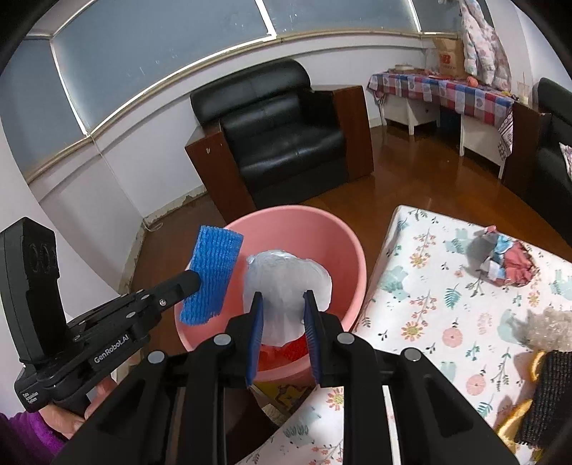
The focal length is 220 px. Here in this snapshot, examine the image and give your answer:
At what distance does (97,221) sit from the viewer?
1.038m

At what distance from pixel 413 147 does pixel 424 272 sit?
155.8 centimetres

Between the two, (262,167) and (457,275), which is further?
(262,167)

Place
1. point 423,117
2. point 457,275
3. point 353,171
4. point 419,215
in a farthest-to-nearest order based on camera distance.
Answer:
1. point 423,117
2. point 353,171
3. point 419,215
4. point 457,275

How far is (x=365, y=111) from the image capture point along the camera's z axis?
90.4 centimetres

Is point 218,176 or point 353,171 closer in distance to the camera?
point 218,176

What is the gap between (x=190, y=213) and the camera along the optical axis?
1545 mm

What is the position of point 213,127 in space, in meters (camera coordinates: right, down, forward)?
(-0.356, -0.577, 0.951)

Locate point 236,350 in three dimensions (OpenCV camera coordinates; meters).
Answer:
(-0.019, 0.041, 0.076)

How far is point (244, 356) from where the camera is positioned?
7.3 centimetres

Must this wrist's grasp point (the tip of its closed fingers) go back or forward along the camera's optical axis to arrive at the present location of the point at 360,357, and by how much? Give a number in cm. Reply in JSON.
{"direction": "back", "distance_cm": 6.3}

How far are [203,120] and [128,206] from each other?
0.952 metres

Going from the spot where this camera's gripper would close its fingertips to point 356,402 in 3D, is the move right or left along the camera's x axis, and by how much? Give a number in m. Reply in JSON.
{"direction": "right", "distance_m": 0.019}

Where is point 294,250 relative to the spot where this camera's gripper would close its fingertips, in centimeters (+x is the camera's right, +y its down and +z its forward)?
(1.2, -2.6, 19.4)

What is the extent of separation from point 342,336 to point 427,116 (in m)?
2.104

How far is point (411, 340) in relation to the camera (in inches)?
6.48

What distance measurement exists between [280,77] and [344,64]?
64.2 centimetres

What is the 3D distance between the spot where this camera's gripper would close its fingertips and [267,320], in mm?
16

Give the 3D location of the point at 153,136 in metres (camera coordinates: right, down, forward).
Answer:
(-0.977, -0.794, 1.285)

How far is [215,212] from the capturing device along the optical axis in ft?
4.674

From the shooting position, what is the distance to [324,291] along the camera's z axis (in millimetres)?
131

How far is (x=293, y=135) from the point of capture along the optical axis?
1047 millimetres

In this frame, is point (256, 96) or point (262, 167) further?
point (256, 96)

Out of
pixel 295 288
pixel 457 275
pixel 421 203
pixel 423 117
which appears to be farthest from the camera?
pixel 423 117

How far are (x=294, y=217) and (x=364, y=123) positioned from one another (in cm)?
95.9

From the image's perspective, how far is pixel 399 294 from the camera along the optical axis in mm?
197

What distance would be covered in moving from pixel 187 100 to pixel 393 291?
1.662 metres
